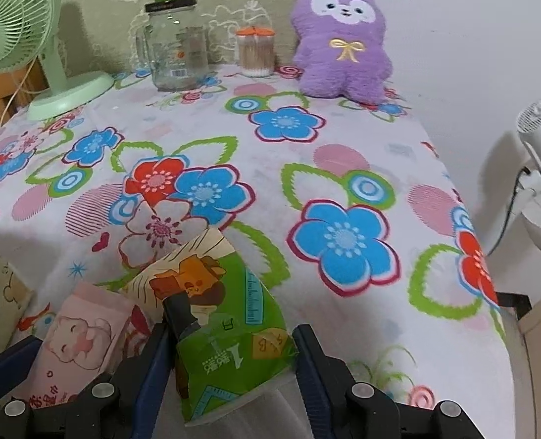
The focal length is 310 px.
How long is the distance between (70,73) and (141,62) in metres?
0.180

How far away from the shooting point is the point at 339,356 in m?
0.150

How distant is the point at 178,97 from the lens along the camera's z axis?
38.9 centimetres

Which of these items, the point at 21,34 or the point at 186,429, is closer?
the point at 186,429

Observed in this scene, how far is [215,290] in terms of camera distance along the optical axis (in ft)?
0.376

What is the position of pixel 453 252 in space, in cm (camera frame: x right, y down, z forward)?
(14.4, 2.1, 20.7)

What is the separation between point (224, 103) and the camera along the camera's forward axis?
36.7cm

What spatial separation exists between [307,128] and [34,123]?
1.418 feet

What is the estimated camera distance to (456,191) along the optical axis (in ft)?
0.873

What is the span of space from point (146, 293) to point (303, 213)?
0.139 metres

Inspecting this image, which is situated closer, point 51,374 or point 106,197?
point 51,374

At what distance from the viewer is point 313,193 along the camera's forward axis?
243 millimetres

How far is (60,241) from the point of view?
20.0 centimetres

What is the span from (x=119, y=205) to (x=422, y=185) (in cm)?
27.1

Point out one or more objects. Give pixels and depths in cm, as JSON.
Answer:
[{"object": "green tissue pack", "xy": [225, 317], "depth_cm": 10.8}, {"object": "purple plush toy", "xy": [342, 40], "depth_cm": 34.7}, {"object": "pink pack", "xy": [82, 347], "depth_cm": 11.1}]

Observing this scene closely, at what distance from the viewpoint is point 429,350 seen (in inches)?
5.99

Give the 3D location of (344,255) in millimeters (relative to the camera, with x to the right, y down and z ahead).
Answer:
(50, 23, 200)

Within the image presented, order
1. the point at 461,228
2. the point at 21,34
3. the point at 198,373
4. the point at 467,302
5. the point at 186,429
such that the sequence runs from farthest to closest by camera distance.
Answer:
the point at 21,34, the point at 461,228, the point at 467,302, the point at 186,429, the point at 198,373
